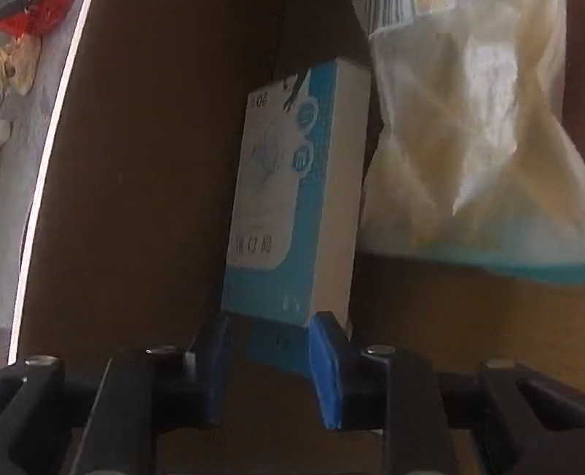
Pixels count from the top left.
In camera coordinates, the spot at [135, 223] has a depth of 20.3 cm.
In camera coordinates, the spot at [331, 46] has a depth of 23.0 cm.
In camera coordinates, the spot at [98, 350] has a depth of 18.1 cm.
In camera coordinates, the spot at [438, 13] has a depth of 18.2 cm.
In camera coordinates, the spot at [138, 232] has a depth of 20.5 cm.
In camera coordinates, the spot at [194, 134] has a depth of 21.9 cm.
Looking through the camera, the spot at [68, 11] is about 171.7 cm away.
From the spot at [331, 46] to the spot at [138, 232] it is 11.5 cm.
